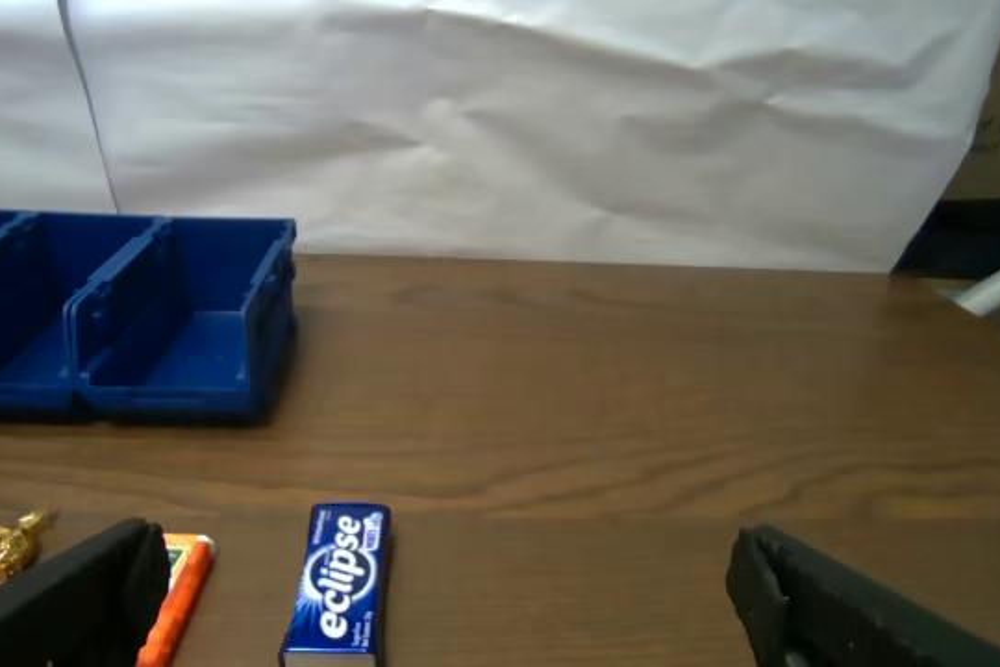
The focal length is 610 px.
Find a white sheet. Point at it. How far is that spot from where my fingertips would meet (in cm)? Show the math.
Where the fingertips would meet: pixel (455, 525), depth ~ 9.9 cm
White sheet: pixel (512, 128), depth ~ 54.6 cm
Ahead = object depth - fingertip depth = 54.6 - 9.9 = 44.7 cm
Right of the fingertips ~ 5.2 cm
Down from the fingertips ~ -22.0 cm
Straight-line distance = sqrt(ahead**2 + right**2 + down**2) = sqrt(44.7**2 + 5.2**2 + (-22.0)**2) = 50.1 cm
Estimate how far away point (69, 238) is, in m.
0.454
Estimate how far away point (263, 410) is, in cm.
37.2
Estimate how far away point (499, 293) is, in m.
0.557
